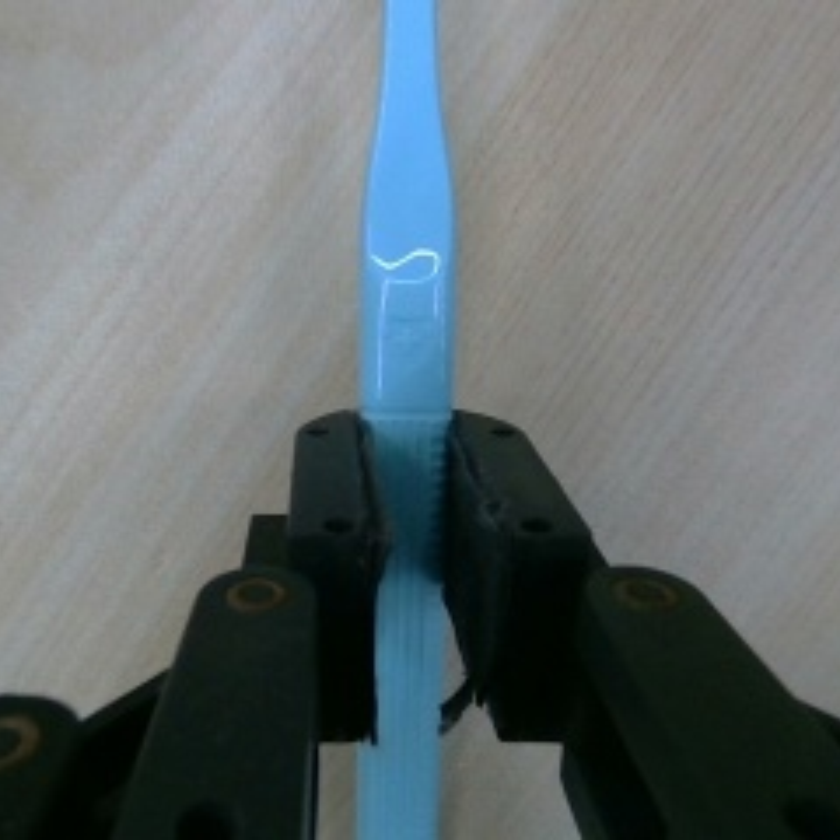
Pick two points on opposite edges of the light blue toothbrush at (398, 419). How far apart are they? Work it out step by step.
True size: about 1.1 cm
Edges: (364, 419), (448, 420)
Apparent size = sqrt((448 - 364)^2 + (420 - 419)^2) = 84 px
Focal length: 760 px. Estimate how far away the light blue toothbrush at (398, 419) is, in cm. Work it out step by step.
Distance from the camera = focal length * true size / apparent size = 760 * 1.1 / 84 = 10.0 cm
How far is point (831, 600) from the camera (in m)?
0.12
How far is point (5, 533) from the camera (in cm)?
12.4
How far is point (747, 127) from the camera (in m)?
0.12
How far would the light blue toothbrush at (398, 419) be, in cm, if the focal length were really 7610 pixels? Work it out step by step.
Distance from the camera = focal length * true size / apparent size = 7610 * 1.1 / 84 = 99.7 cm
